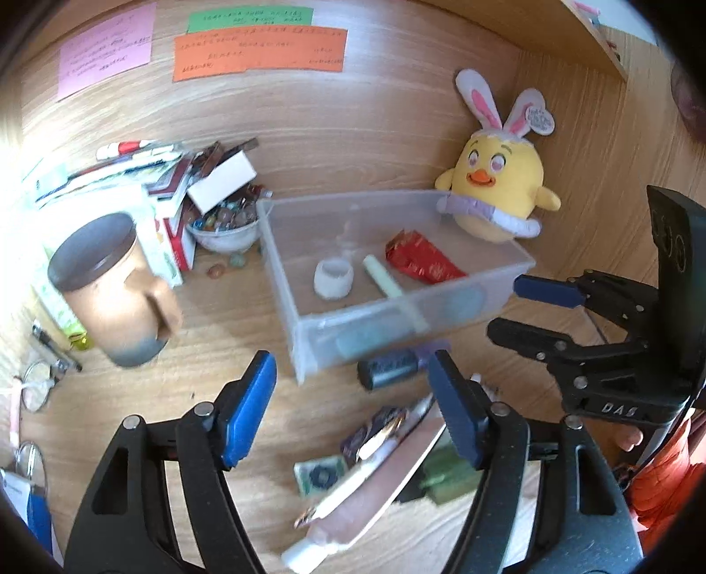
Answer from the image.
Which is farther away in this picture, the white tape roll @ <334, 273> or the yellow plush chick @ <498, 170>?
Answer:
The yellow plush chick is more distant.
